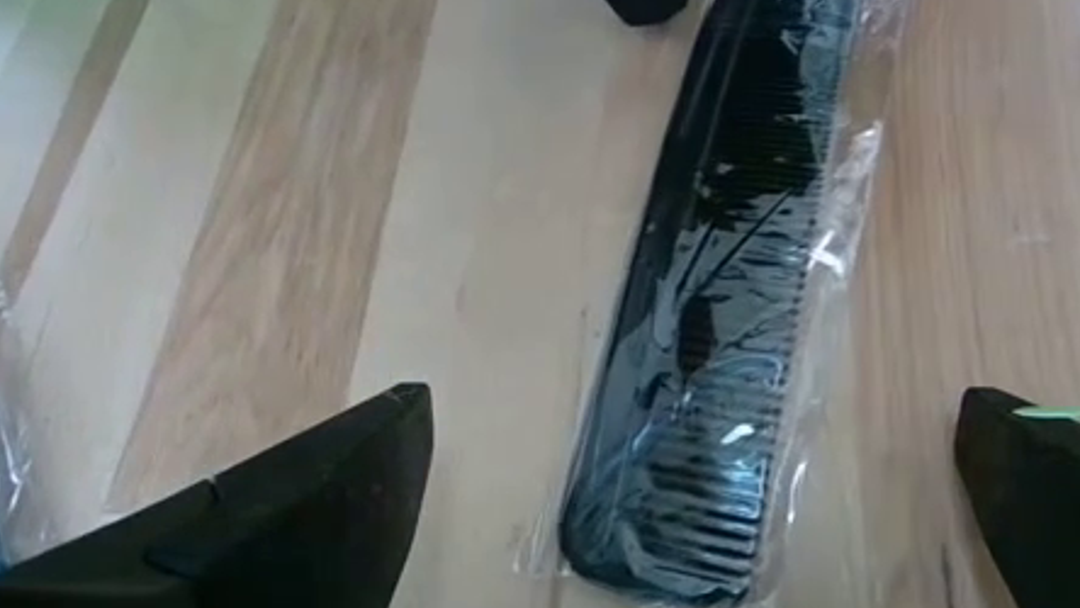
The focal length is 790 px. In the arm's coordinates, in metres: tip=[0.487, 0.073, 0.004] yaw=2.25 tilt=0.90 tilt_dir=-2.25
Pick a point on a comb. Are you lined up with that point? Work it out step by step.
Comb: pixel (733, 280)
Where the gripper would land if lowered vertically: (714, 445)
Gap right in the picture: about 0.004 m
Gap up in the picture: about 0.027 m
Picture right, in the arm's axes = (cos(yaw), sin(yaw)) = (cos(2.25), sin(2.25)) = (-0.628, 0.778)
Picture up, in the arm's axes = (-sin(yaw), cos(yaw)) = (-0.778, -0.628)
Move = gap right * picture right + gap up * picture up = 0.004 * (-0.628, 0.778) + 0.027 * (-0.778, -0.628) = (-0.024, -0.014) m
Target = tip + move = (0.487, 0.073) + (-0.024, -0.014) = (0.463, 0.059) m
Distance to move = sqrt((-0.024)^2 + (-0.014)^2) = 0.028 m
Lined up (within 0.02 m)? 0.028 >= 0.02, so no
